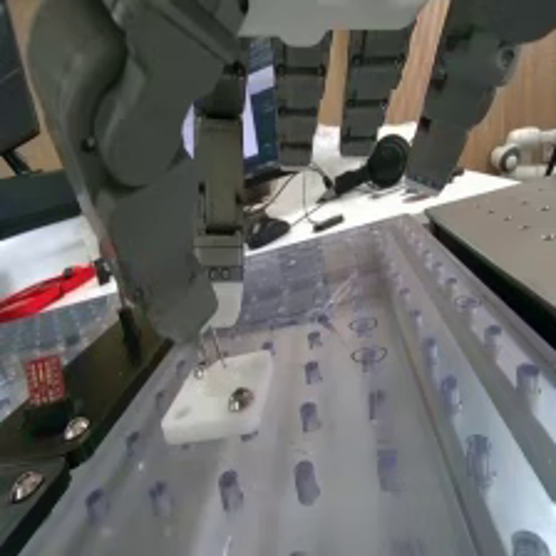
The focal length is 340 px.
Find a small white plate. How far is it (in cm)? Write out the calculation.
Location: (214, 420)
Edge pixels: (170, 408), (268, 389)
Span in the image = √((268 - 170)² + (408 - 389)²) = 100 px
True span ≈ 4.1 cm
Distance from the camera = focal length · true span / span in the image = 340 · 4.1 / 100 = 13.9 cm
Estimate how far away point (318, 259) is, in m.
0.296
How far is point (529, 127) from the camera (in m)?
2.277
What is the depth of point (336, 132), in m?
0.982
